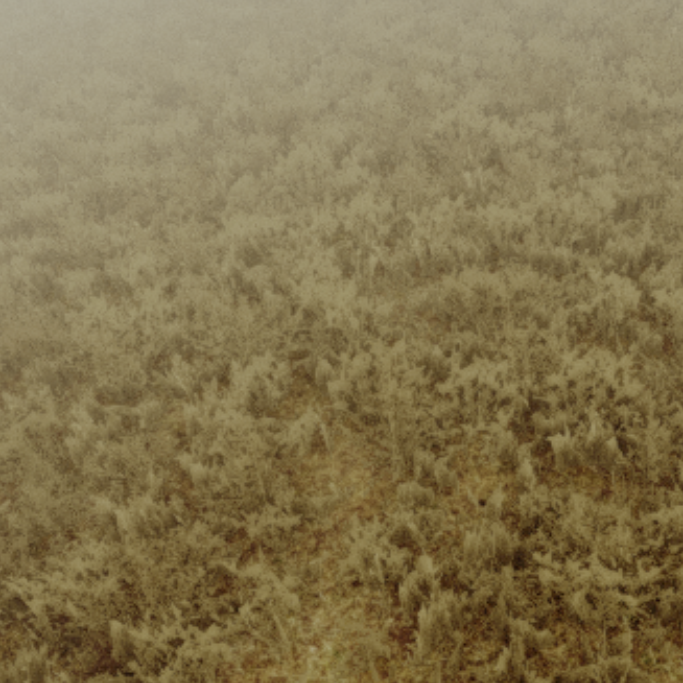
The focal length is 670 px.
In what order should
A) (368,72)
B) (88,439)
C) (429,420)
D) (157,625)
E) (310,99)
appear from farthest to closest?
(368,72)
(310,99)
(88,439)
(429,420)
(157,625)

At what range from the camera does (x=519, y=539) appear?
414 centimetres

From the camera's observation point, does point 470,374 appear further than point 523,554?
Yes

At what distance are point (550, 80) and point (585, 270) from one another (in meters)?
3.57

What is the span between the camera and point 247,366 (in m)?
5.09

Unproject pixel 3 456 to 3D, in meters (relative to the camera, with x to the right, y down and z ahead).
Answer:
(-2.23, 0.78, 4.78)

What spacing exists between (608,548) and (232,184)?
20.0ft

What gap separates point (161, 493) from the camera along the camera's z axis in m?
4.66

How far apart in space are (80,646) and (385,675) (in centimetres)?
185

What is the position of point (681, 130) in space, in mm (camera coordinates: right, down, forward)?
(3650, -2243, 6774)

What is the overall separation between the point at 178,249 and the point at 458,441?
342 centimetres

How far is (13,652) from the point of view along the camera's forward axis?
13.8 feet

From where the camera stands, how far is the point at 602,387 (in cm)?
443

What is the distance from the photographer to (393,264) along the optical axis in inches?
249

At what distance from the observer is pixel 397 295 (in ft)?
20.5

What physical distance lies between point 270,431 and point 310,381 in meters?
0.67

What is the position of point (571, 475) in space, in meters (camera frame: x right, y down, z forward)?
(1.60, 0.92, 4.43)

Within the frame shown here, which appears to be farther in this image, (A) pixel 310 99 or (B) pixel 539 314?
(A) pixel 310 99

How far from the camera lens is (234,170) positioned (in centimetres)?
819

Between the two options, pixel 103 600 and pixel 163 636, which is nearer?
pixel 163 636

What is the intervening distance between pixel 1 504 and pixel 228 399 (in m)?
1.80

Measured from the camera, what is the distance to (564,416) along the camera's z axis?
4.47 m

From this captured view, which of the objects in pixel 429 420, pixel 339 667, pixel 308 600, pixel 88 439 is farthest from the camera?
pixel 88 439
